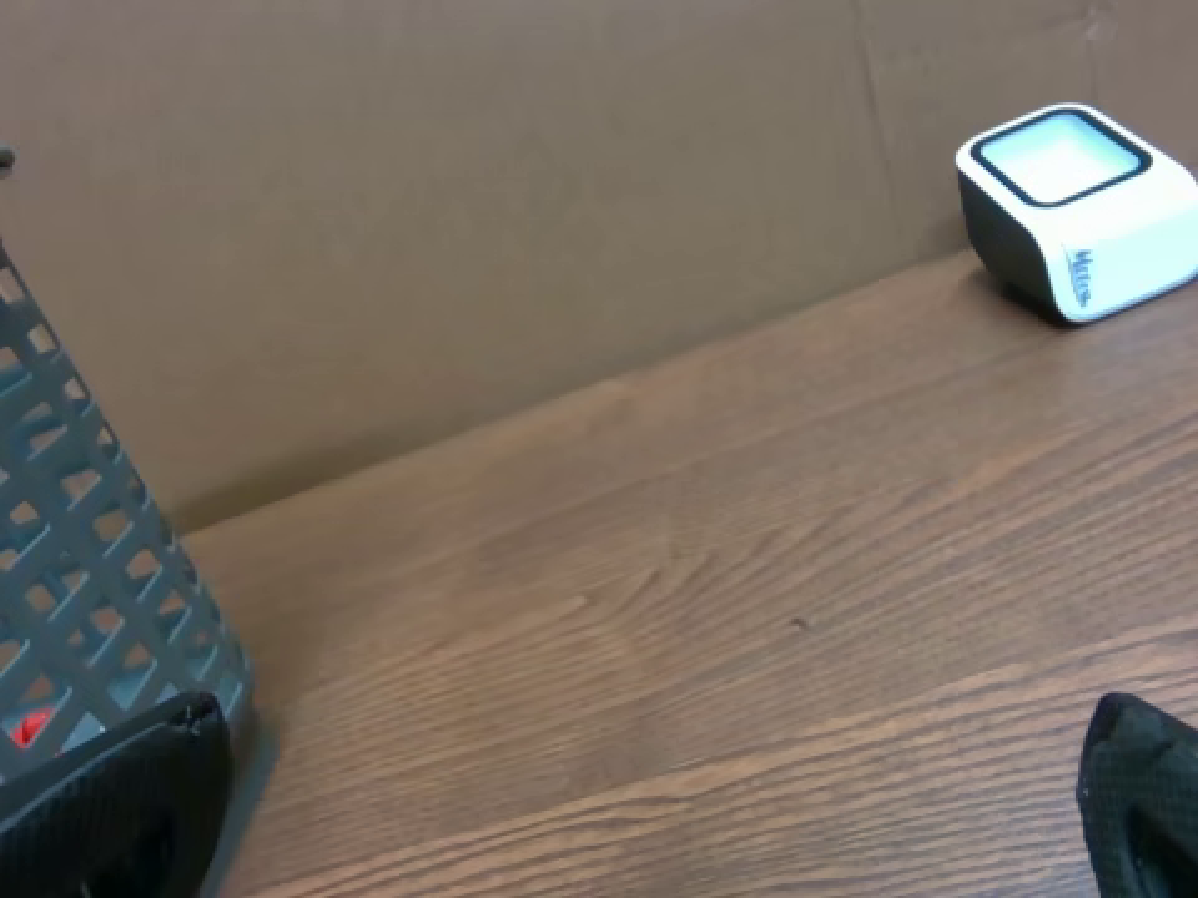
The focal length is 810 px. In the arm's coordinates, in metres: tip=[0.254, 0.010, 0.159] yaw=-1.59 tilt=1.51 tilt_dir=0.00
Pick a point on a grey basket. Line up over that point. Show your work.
Grey basket: pixel (31, 622)
Going straight down, the gripper lands: below the image
Error right in the image: about -0.228 m
Error up in the image: about 0.138 m
Image right, in the arm's axes = (cos(yaw), sin(yaw)) = (cos(-1.59), sin(-1.59)) = (-0.019, -1.000)
Image up, in the arm's axes = (-sin(yaw), cos(yaw)) = (1.000, -0.019)
Move = error right * image right + error up * image up = -0.228 * (-0.019, -1.000) + 0.138 * (1.000, -0.019) = (0.142, 0.225) m
New position = tip + move = (0.254, 0.010) + (0.142, 0.225) = (0.396, 0.235) m
Length of the move = sqrt(0.142^2 + 0.225^2) = 0.266 m
Lined up before moving (within 0.02 m)? 0.266 >= 0.02, so no
